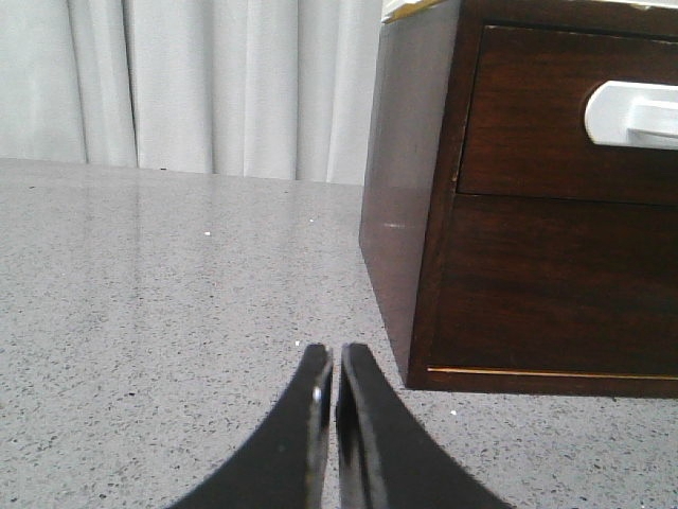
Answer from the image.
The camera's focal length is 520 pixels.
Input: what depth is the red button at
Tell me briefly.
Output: I don't see any red button in this image.
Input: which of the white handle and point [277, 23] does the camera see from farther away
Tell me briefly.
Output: Looks like point [277, 23].
